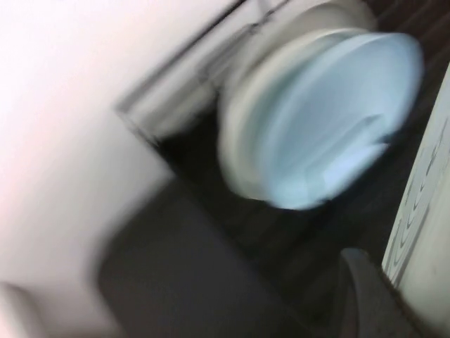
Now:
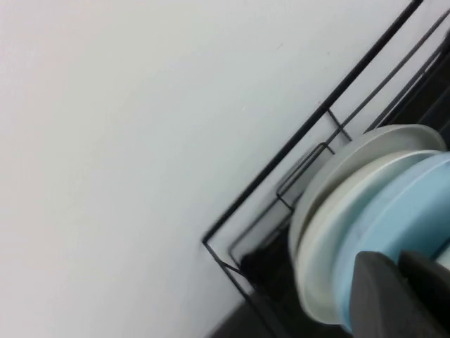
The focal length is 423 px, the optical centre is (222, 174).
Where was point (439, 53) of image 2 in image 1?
out of view
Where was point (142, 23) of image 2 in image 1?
out of view
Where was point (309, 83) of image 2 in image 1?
out of view
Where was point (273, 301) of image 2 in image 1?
[195, 185]
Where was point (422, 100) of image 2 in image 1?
out of view
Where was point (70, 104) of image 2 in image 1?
out of view
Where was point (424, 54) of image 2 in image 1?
out of view
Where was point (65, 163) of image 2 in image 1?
out of view
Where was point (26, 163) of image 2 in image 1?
out of view
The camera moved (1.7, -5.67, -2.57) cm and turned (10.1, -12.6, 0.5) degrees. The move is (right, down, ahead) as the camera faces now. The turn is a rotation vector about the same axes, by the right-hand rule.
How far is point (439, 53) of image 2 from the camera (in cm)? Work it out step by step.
Same point in image 1: out of view, so can't triangulate
Estimated depth ≈ 57.7 cm
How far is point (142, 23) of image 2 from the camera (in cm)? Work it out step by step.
Same point in image 1: out of view, so can't triangulate
Estimated depth ≈ 33.6 cm
